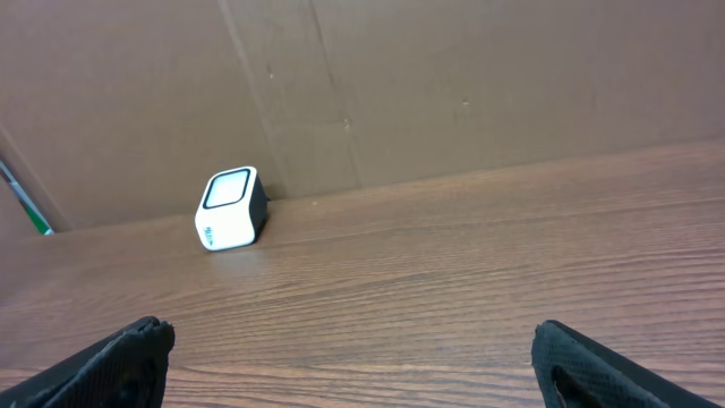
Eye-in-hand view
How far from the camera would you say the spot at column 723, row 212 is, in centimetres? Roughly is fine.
37
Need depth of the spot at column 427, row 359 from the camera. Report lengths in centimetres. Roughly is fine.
30
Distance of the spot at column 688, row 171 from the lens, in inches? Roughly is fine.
18
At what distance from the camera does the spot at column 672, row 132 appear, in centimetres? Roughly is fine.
52
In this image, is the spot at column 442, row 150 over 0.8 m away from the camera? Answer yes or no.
no
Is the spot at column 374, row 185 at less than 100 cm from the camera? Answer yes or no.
yes
